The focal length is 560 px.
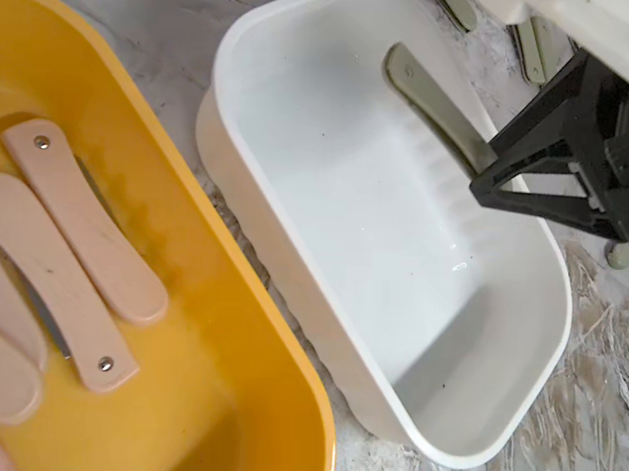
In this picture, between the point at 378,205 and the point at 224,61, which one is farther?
the point at 378,205

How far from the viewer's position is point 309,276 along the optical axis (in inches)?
10.19

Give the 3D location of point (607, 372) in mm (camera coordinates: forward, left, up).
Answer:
(444, -247, -108)

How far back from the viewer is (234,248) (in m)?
0.240

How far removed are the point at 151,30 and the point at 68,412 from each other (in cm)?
17.8

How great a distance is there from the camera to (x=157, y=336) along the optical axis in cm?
28.1

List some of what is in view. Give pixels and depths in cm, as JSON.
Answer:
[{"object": "yellow box", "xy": [284, 359], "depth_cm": 24.8}]

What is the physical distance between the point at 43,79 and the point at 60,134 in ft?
0.079

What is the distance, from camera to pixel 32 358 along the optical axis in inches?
9.81

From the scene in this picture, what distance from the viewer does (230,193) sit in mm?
291

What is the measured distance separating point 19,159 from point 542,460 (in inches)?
14.16

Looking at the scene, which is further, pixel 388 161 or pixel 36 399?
pixel 388 161

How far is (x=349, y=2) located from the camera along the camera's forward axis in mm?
310

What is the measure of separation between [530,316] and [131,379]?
0.234 m

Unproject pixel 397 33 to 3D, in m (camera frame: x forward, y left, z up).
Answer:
(0.336, -0.053, 0.118)

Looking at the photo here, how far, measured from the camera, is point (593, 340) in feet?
1.456

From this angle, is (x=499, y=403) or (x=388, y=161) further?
(x=388, y=161)

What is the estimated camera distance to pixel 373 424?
0.975 ft
